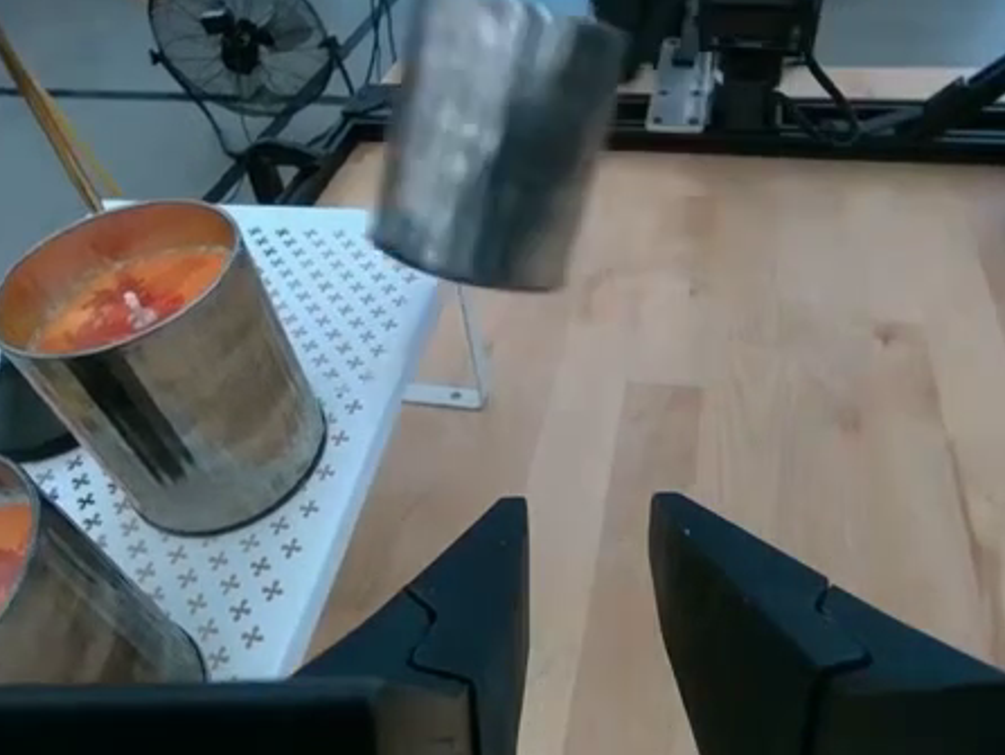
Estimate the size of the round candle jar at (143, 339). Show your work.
Actual span ≈ 11.2 cm
Endpoints: (84, 221), (235, 523)
Span in the image = √((235 - 84)² + (523 - 221)²) = 338 px
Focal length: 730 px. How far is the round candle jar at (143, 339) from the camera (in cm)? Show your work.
Distance = focal length · actual span / span in the image = 730 · 11.2 / 338 = 24.2 cm
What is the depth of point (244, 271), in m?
0.219
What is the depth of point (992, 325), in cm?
48.1
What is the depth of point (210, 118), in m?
2.492
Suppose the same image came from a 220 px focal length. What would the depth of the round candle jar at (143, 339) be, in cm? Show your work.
Distance = focal length · actual span / span in the image = 220 · 11.2 / 338 = 7.3 cm
